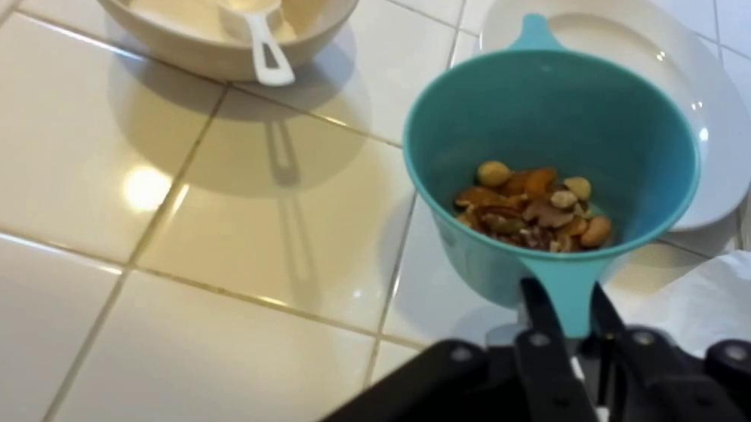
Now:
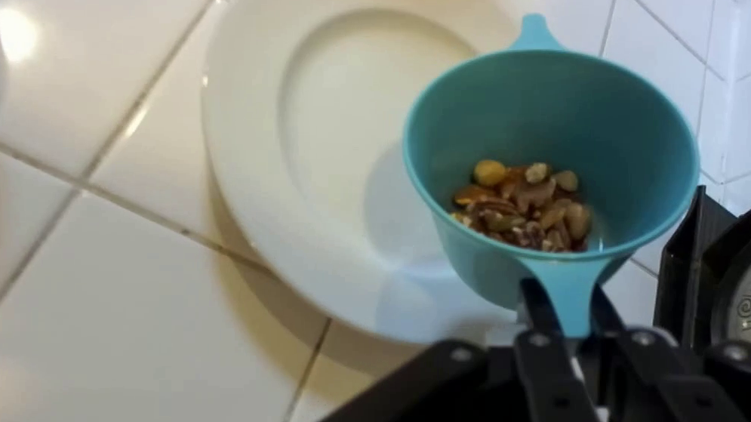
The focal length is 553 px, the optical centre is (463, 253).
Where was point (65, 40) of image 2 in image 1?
[389, 71]
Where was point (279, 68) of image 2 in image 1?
hidden
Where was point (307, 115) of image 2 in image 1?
hidden
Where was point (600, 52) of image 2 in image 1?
[714, 20]
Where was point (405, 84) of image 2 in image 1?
hidden
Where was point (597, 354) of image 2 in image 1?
on the gripper
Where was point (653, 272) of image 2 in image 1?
out of view
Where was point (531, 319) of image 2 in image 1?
on the gripper
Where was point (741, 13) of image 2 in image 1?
out of view
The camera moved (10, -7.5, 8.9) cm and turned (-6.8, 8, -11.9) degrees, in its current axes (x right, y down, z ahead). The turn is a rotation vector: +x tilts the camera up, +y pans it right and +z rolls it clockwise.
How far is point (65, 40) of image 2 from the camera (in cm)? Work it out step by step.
Same point in image 1: (389, 71)
Lens distortion: small
Corrected for the turn = (389, 71) rotated by (6.8, -8, 11.9) degrees = (353, -31)
Parallax in x = 353 − 65 = 288 px
Pixels from centre = 353 − 463 = -110 px
Depth = (focal length × move right − pixels from centre × move ahead) ÷ parallax = (553 × 10 − (-110) × 8.9) ÷ 288 = (5530 − (-979)) ÷ 288 = 6509 ÷ 288 = 22.6 cm
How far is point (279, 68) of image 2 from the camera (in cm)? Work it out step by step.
Same point in image 1: hidden, so can't triangulate
Estimated depth ≈ 25.8 cm
